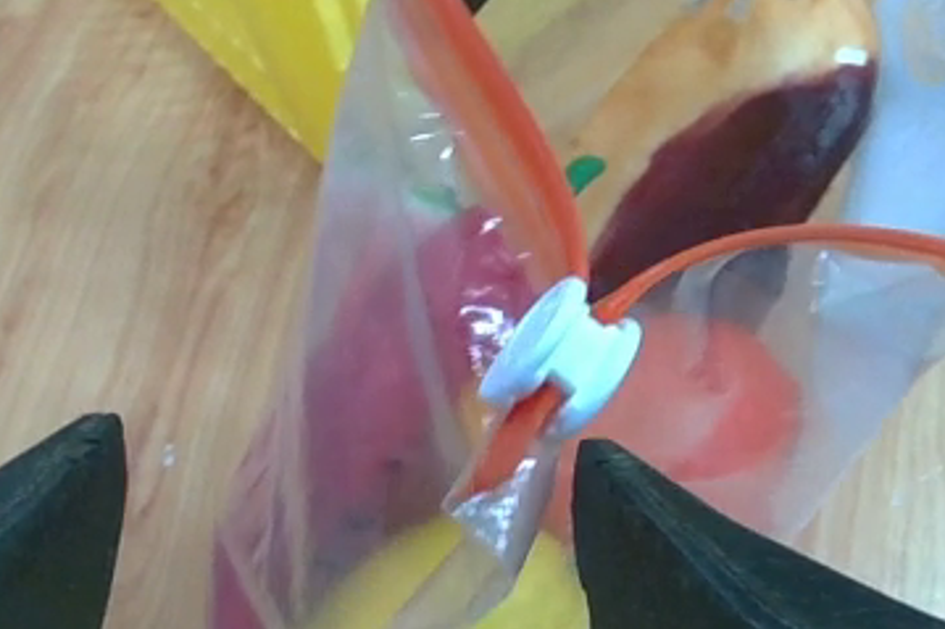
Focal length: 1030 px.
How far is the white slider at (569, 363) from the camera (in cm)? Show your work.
Actual size ≈ 1.2 cm
Edge pixels: (514, 329), (612, 391)
Size in pixels = √((612 - 514)² + (391 - 329)²) = 116 px
Depth = focal length × actual size / size in pixels = 1030 × 1.2 / 116 = 10.7 cm
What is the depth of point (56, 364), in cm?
41.8
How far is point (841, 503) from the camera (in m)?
0.33
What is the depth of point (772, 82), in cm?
24.6
